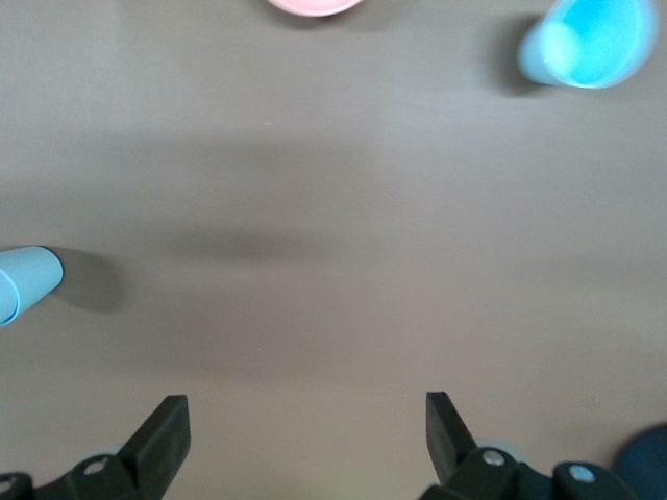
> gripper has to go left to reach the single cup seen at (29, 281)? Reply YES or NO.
YES
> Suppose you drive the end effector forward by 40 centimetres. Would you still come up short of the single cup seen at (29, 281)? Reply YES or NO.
NO
